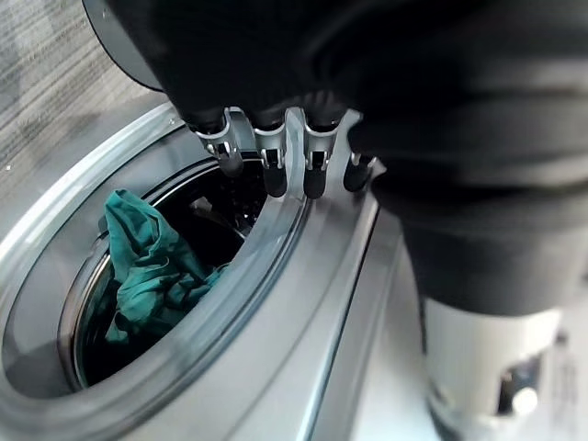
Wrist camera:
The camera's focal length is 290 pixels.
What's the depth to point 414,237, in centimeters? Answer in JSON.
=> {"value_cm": 7.0}
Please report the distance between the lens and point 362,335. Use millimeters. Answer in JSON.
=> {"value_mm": 125}
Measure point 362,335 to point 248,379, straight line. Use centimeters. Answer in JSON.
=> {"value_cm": 5.7}
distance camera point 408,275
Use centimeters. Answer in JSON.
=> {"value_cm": 13.3}
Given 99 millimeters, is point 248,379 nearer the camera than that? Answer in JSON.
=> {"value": false}
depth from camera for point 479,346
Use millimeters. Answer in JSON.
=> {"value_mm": 71}
